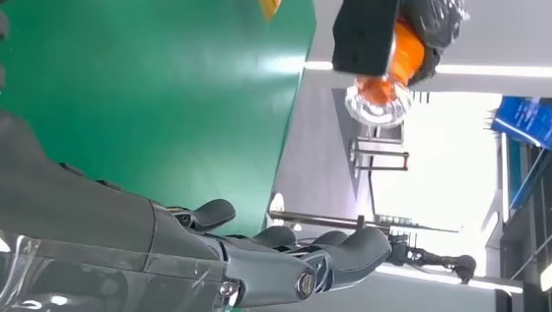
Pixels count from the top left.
Distance, the surface at (367, 310) to the surface at (455, 305) (feet)? Digits only.
Answer:
0.9
What is the distance between the camera and the surface at (367, 310) (feet)? Digits only.
Answer:
4.4
Where along the depth axis is the surface at (456, 293), counting from the camera (feet)? Digits only.
Answer:
4.3
